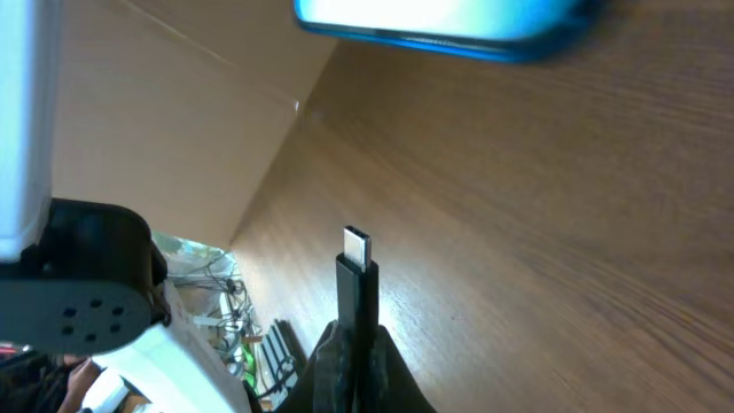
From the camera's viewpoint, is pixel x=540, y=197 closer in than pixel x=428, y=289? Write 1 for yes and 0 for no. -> 1
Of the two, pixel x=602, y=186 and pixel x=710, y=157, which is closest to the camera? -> Pixel x=710, y=157.
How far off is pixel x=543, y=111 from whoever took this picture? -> Approx. 416 millimeters.
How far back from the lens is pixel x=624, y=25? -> Approx. 379 millimeters.
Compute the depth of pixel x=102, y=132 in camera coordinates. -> Approx. 695 millimeters.
